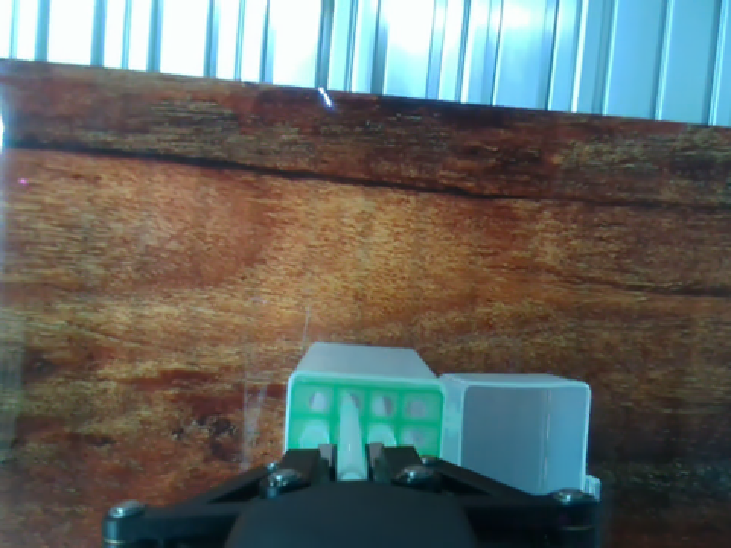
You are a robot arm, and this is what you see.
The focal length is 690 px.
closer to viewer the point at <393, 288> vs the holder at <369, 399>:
the holder at <369, 399>
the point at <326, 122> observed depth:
49.4 cm
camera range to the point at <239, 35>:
49.1 cm
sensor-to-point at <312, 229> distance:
49.9 cm
